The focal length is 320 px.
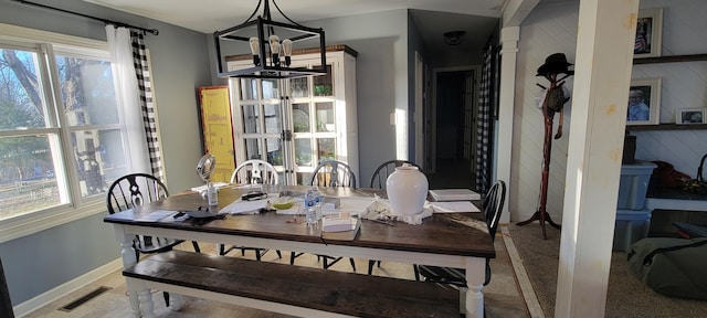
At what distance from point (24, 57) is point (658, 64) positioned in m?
5.08

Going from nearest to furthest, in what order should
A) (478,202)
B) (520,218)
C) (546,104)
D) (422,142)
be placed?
(478,202) → (546,104) → (520,218) → (422,142)

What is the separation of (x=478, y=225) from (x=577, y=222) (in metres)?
0.42

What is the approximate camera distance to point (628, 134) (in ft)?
9.23

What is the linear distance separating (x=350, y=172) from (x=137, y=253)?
1598mm

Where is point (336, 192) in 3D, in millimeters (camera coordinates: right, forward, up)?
(-121, 2262, -237)

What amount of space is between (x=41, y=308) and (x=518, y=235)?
12.8 ft

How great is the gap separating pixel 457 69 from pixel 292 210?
4.90 m

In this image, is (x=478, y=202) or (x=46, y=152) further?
(x=46, y=152)

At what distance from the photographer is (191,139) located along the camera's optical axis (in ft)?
11.9

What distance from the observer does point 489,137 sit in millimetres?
4105

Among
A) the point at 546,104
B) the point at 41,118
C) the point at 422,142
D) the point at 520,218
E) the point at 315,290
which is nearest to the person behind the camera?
the point at 315,290

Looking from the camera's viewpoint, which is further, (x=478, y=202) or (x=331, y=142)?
(x=331, y=142)

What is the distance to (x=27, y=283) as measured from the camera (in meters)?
2.24

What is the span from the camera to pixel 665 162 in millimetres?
2875

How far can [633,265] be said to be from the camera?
2348 millimetres

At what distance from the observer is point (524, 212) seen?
134 inches

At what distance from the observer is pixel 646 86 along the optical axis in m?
2.85

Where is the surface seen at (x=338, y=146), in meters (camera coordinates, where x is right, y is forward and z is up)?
(-0.15, 3.13, 0.12)

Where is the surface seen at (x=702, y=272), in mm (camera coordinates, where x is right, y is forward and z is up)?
(2182, 2010, -709)

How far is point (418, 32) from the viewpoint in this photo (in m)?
4.02

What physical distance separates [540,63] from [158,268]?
3.62 m

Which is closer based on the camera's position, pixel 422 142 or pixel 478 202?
pixel 478 202
